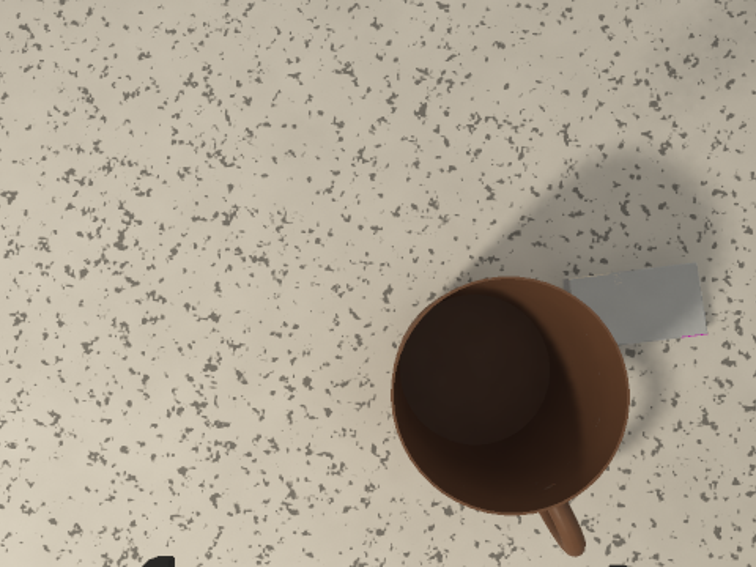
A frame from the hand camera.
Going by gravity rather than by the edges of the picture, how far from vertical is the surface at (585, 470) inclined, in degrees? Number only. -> 0
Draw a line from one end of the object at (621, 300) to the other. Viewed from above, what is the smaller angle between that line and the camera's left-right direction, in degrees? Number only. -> 7
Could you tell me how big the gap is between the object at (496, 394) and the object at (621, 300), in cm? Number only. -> 1.5
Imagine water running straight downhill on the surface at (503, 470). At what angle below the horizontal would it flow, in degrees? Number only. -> 88
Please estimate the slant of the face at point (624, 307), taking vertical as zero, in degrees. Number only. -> 90
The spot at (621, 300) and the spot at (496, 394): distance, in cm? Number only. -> 9.1
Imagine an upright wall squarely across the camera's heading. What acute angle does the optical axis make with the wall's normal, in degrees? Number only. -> 87
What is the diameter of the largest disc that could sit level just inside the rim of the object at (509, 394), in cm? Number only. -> 9.5
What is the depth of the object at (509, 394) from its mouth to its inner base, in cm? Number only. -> 11.2
